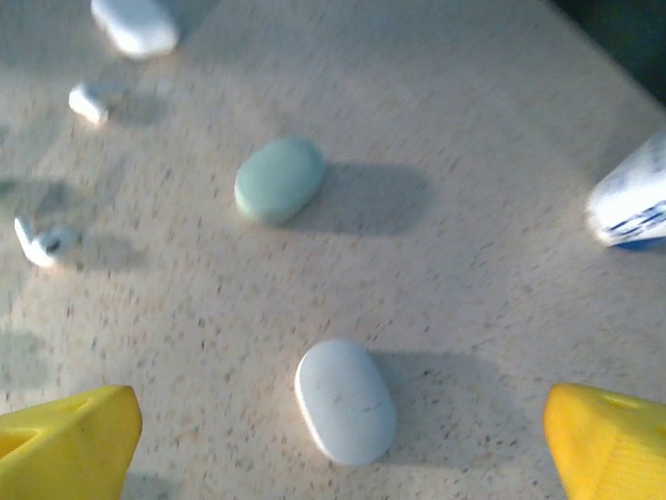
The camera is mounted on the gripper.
> Which vertical direction in the frame gets the pale oval case at pixel x=343, y=396 over to the small white earbud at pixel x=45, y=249?
Up.
> The pale oval case at pixel x=343, y=396 is the destination. Which way should the small white earbud be pushed: left or right?
Right.
